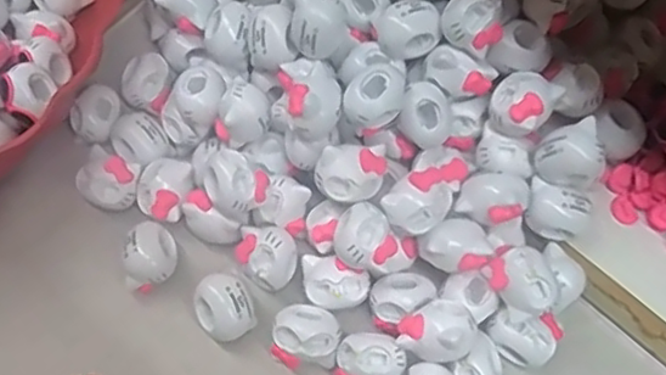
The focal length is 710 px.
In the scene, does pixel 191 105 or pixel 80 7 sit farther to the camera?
pixel 80 7

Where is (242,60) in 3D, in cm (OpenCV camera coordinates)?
(-3.9, -5.4, 30.3)

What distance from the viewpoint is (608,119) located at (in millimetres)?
291

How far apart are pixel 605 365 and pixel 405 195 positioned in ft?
0.354

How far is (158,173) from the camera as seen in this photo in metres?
0.284

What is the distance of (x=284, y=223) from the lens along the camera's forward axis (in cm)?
28.2

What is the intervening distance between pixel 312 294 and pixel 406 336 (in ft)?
0.132

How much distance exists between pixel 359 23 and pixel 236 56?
55mm

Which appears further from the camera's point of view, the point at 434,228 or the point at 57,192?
the point at 57,192

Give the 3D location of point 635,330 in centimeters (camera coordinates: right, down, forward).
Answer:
(11.6, 5.5, 28.0)

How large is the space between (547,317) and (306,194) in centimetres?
10.2

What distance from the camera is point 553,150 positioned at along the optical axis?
266 millimetres

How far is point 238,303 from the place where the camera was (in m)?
0.265

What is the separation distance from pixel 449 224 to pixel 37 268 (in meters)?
0.166

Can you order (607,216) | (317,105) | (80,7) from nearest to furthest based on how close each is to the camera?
(317,105)
(607,216)
(80,7)

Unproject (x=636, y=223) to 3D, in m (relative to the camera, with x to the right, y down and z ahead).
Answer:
(0.122, 0.015, 0.294)

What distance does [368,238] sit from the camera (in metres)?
0.259

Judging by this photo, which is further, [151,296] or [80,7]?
[80,7]

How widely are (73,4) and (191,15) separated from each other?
58mm

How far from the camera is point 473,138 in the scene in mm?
291

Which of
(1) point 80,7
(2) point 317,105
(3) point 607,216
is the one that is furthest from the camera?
(1) point 80,7

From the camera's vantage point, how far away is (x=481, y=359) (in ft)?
0.856

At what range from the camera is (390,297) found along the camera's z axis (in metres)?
0.271
